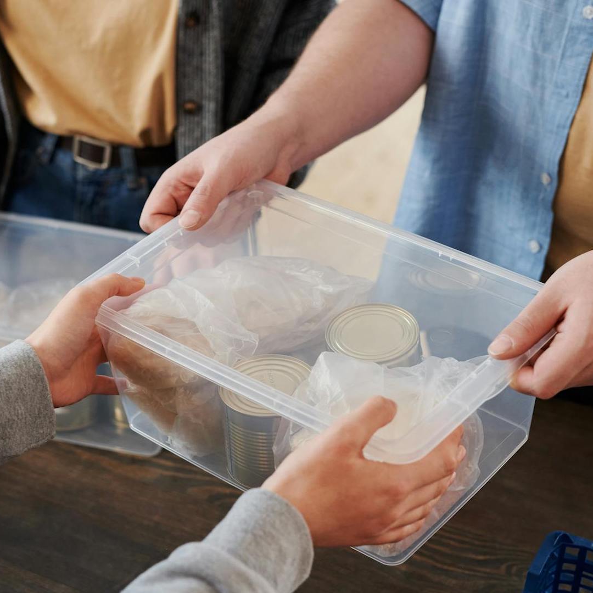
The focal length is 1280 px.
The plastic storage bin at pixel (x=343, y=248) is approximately 13.6 in in width.
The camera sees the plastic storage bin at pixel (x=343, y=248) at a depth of 42.0 in.
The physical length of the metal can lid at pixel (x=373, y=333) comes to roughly 2.8 in.
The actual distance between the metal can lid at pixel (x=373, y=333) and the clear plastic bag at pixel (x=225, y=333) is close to 4.5 in.
